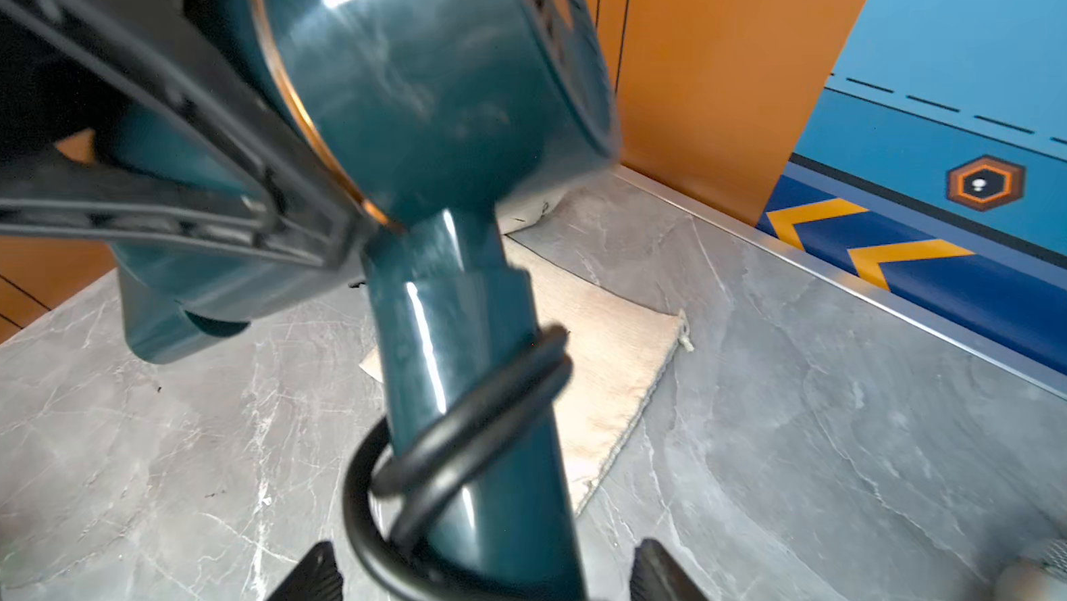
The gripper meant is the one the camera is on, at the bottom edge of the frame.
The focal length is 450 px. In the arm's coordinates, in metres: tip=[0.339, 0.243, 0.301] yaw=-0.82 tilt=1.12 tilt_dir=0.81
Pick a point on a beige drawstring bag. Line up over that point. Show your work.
Beige drawstring bag: at (594, 344)
Going straight down, the gripper lands at: (487, 564)
Error right in the picture ≈ 0.073 m
Error up in the picture ≈ 0.222 m
Picture right, in the arm's axes = (cos(yaw), sin(yaw)) = (cos(-0.82), sin(-0.82)) = (0.682, -0.731)
Picture up, in the arm's axes = (-sin(yaw), cos(yaw)) = (0.731, 0.682)
Move = error right × picture right + error up × picture up = 0.073 × (0.682, -0.731) + 0.222 × (0.731, 0.682) = (0.212, 0.098) m
Goal = tip + move = (0.339, 0.243) + (0.212, 0.098) = (0.551, 0.341) m
Distance to move = √(0.212² + 0.098²) = 0.234 m
Lined up before the move (within 0.02 m)? 0.234 ≥ 0.02, so no
